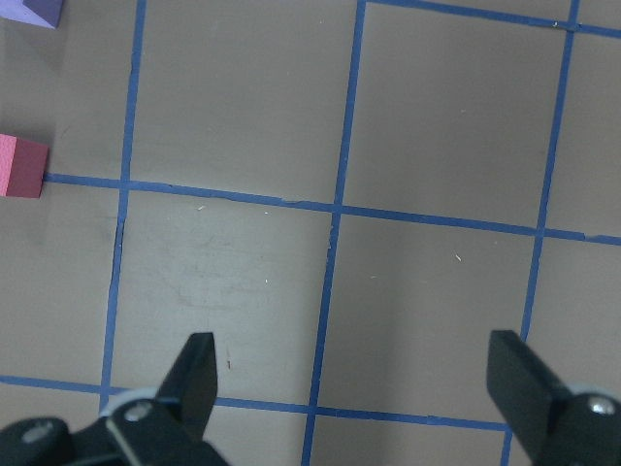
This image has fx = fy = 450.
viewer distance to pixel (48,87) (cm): 49.6
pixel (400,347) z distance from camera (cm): 53.3
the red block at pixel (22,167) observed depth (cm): 46.7
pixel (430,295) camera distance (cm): 53.0
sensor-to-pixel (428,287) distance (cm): 52.9
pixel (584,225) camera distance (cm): 53.1
